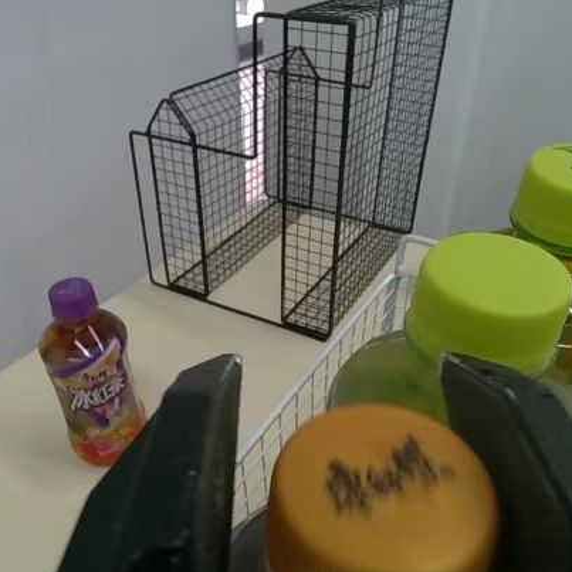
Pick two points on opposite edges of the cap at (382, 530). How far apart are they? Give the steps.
Real size ~ 2.7 cm
Opposite edges: (267, 530), (498, 530)
Size in the image = 498 - 267 = 231 px
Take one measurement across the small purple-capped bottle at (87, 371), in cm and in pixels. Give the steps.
Real size ~ 5.3 cm
Opposite edges: (52, 384), (126, 358)
Size in the image = sqrt((126 - 52)**2 + (384 - 358)**2) = 78 px
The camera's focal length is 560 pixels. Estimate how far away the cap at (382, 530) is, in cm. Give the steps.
Distance = focal length * real size / size in the image = 560 * 2.7 / 231 = 6.5 cm
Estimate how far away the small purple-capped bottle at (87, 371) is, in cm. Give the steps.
Distance = focal length * real size / size in the image = 560 * 5.3 / 78 = 38.1 cm
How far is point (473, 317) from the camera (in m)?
0.102
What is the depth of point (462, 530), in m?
0.062
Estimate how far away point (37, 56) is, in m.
0.612
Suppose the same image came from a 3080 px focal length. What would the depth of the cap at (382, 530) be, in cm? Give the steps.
Distance = focal length * real size / size in the image = 3080 * 2.7 / 231 = 36.0 cm
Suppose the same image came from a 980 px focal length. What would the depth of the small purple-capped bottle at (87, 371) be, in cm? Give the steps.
Distance = focal length * real size / size in the image = 980 * 5.3 / 78 = 66.6 cm
